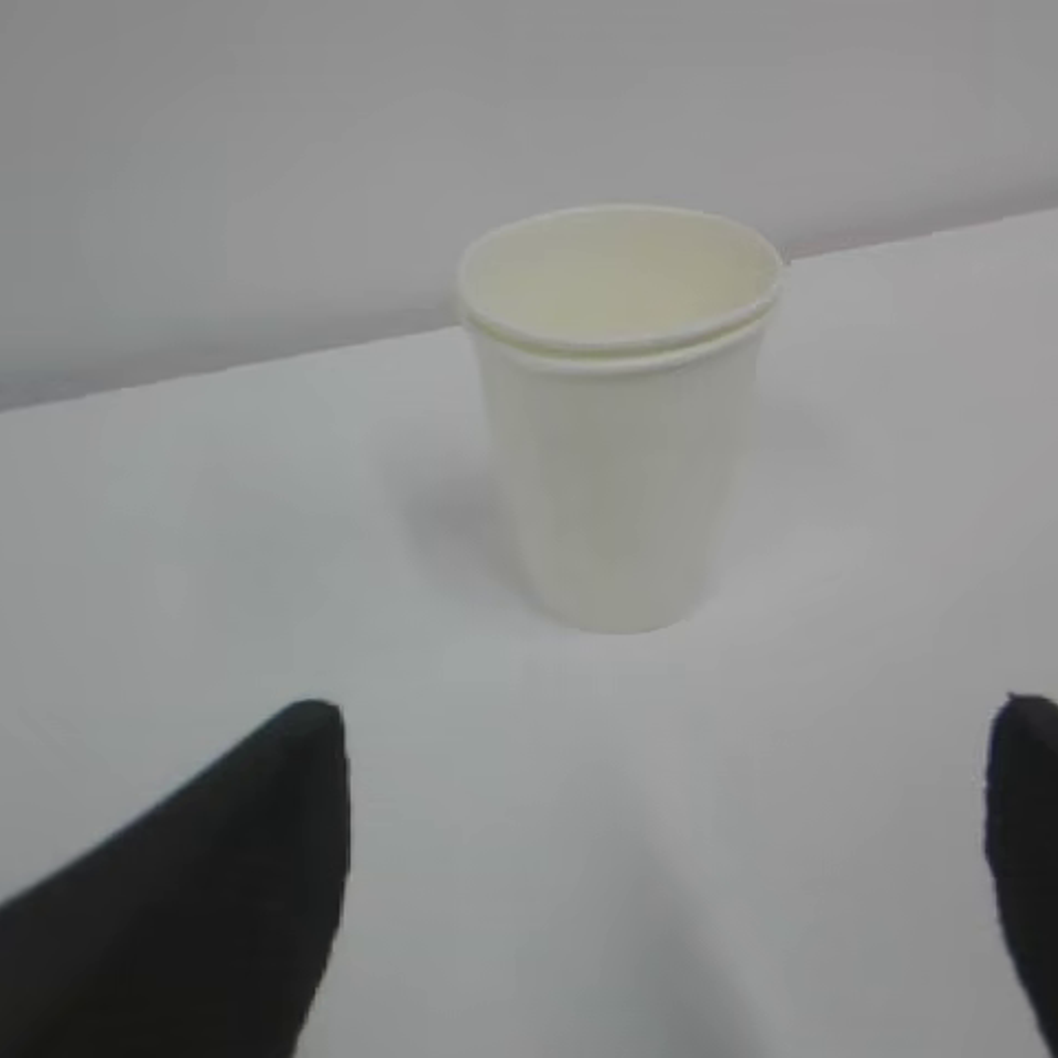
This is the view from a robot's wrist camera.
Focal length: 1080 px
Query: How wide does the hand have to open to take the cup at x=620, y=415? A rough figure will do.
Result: about 61 millimeters
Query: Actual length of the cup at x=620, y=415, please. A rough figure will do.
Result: about 100 millimeters
